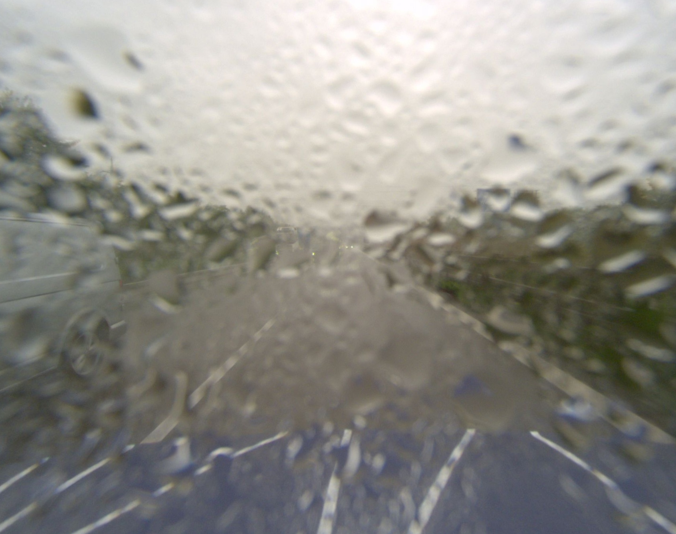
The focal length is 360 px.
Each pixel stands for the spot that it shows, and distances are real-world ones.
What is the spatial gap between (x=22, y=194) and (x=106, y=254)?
77.4 ft

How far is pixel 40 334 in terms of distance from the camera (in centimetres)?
370

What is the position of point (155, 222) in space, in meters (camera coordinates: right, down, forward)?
(-18.89, -4.65, 38.18)

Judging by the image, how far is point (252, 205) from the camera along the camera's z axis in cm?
7880

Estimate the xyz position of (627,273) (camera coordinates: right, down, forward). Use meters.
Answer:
(5.66, 0.12, 6.93)

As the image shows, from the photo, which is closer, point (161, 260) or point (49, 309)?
point (49, 309)

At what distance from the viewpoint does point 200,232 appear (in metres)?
47.2

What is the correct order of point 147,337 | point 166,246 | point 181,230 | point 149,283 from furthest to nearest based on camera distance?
point 181,230, point 166,246, point 149,283, point 147,337

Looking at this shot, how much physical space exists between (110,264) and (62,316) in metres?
1.12

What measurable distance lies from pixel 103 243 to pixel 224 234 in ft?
171

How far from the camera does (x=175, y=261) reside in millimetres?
34508

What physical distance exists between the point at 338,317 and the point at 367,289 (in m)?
4.56

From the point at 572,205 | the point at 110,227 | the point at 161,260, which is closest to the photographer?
the point at 110,227

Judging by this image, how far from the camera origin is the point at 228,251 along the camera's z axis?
168 ft

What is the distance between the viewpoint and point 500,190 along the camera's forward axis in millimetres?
47579

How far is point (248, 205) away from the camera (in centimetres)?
7876

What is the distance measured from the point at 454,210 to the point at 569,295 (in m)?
43.8

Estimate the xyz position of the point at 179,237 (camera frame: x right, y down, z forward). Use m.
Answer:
(-17.59, -3.40, 41.15)

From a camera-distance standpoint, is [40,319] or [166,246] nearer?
[40,319]

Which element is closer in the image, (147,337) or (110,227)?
(147,337)

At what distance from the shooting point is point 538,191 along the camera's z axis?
4763cm

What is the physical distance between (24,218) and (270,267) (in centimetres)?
1917

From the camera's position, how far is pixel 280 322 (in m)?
7.98
